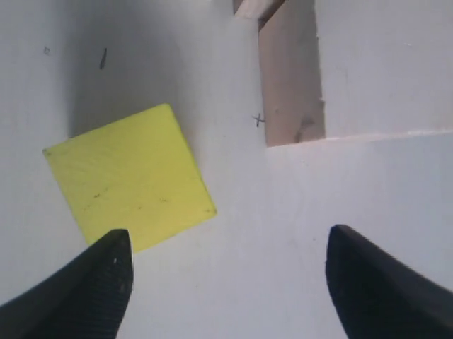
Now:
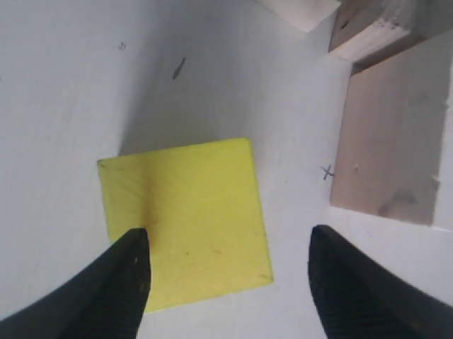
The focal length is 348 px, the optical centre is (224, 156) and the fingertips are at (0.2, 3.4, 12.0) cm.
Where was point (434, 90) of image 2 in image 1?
[308, 28]
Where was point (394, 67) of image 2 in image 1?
[283, 14]
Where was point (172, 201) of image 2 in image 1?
[115, 169]
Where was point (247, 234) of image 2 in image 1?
[186, 180]
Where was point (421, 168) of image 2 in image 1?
[311, 94]
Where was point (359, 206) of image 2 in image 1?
[284, 140]
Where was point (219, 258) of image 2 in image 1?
[167, 205]
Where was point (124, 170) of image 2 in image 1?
[68, 153]
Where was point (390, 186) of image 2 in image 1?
[297, 115]
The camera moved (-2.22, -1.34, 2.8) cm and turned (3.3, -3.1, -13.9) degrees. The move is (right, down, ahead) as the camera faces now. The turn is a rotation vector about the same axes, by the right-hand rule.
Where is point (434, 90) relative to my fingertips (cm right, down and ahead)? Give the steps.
Match in image 1: (308, 28)
Lens distortion: small
Without the rotation = (308, 28) rotated by (-3.3, 3.1, 13.9) degrees = (352, 74)
Disparity in x = 352 − 434 = -82 px
Pixels from centre = 352 − 224 = 128 px
Depth = (focal length × move right − pixels from centre × move ahead) / disparity = (348 × (-2.22) − 128 × 2.8) / (-82) = (-772.56 − 358.4) / (-82) = -1130.96 / (-82) = 13.8 cm
Right of the camera = (x − centre x) × depth / focal length = (434 − 224) × 13.8 / 348 = 8.3 cm
Down from the camera = (y − centre y) × depth / focal length = (90 − 156) × 13.8 / 348 = -2.6 cm
Offset = (right, down, depth) − fingertips = (8.3, -2.6, 13.8) − (0.2, 3.4, 12.0) = (8.1, -6.0, 1.8) cm
Between the fingers? no
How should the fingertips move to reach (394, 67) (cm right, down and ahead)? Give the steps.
Match in image 1: (283, 14)
Lens distortion: small
Without the rotation = (283, 14) rotated by (-3.3, 3.1, 13.9) degrees = (331, 55)
Disparity in x = 331 − 394 = -63 px
Pixels from centre = 331 − 224 = 107 px
Depth = (focal length × move right − pixels from centre × move ahead) / disparity = (348 × (-2.22) − 107 × 2.8) / (-63) = (-772.56 − 299.6) / (-63) = -1072.16 / (-63) = 17.0 cm
Right of the camera = (x − centre x) × depth / focal length = (394 − 224) × 17.0 / 348 = 8.3 cm
Down from the camera = (y − centre y) × depth / focal length = (67 − 156) × 17.0 / 348 = -4.3 cm
Offset = (right, down, depth) − fingertips = (8.3, -4.3, 17.0) − (0.2, 3.4, 12.0) = (8.1, -7.7, 5.0) cm
Between the fingers? no
